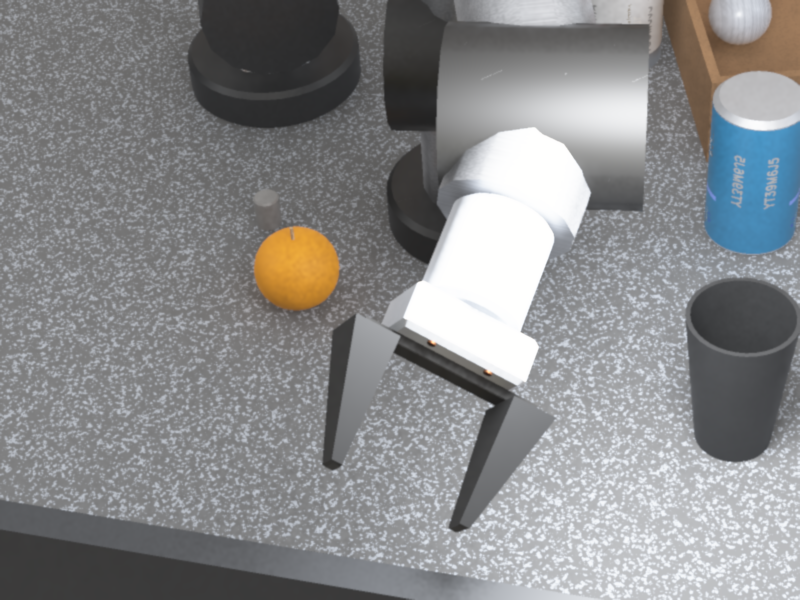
I want to know how far the cylinder at (267, 210) is from the camera. Give it in metres. Number only.
1.36
How far does the camera sit from the can at (754, 163) in metres? Number only.
1.26
How much farther than the surface at (484, 59) is the surface at (333, 8) from the camera in metres? Number only.
0.43
